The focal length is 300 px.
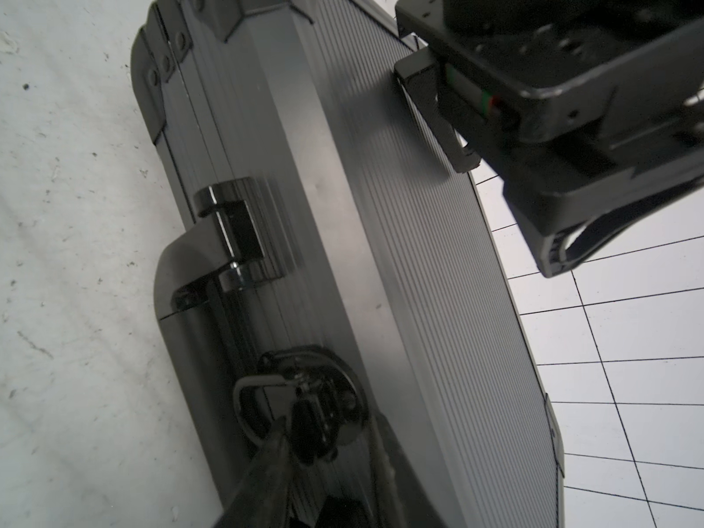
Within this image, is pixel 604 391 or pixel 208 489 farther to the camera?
pixel 604 391

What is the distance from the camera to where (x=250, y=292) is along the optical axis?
0.333ft

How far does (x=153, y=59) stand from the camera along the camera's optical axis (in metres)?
0.11

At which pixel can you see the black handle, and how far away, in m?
(192, 282), 0.100 m

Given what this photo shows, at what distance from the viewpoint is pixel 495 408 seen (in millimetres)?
160

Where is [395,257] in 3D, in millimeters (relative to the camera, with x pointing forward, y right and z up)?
(111, 15, 2)

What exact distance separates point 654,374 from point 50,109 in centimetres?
65.4

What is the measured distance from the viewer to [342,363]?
8.5cm

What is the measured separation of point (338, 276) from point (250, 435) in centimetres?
6.4

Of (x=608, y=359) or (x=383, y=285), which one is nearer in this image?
(x=383, y=285)

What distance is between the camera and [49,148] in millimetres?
113

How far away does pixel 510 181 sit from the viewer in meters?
0.10

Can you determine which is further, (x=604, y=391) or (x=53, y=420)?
(x=604, y=391)

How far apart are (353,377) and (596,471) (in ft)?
1.94

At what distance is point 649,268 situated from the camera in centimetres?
42.2

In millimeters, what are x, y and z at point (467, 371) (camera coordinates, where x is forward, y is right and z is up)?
(142, 53, -47)

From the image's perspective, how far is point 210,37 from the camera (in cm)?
9.5

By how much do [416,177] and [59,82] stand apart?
0.17 m

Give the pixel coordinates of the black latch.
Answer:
(311, 408)
